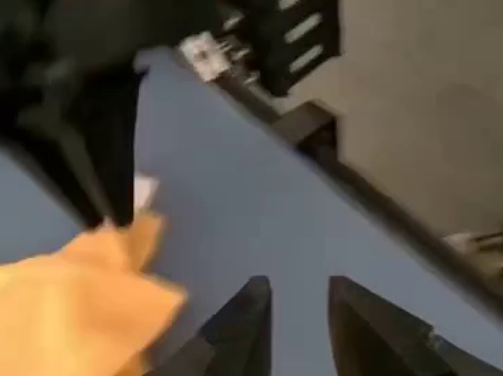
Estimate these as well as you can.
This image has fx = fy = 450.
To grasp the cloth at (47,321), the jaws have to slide left.
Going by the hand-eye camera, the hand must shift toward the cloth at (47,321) down.
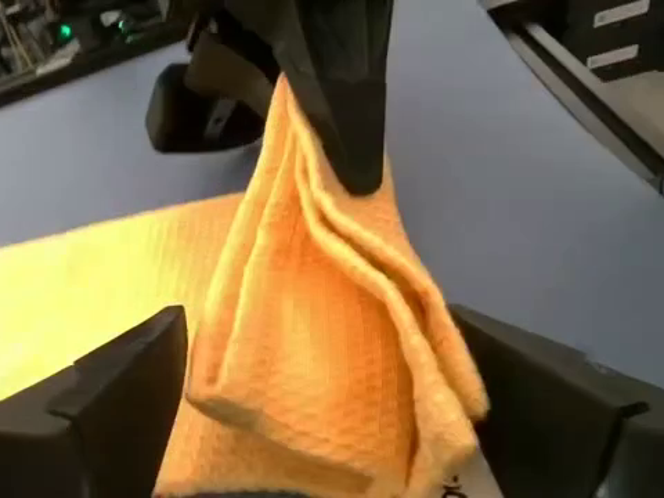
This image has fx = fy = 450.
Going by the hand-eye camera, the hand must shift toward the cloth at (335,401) down.
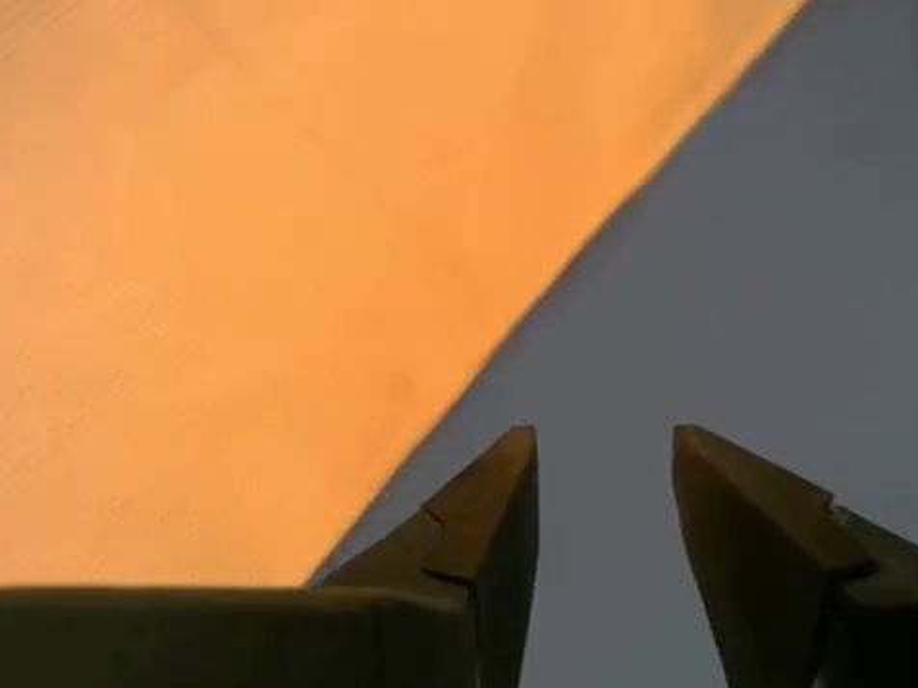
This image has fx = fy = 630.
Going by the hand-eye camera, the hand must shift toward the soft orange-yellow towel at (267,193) up.
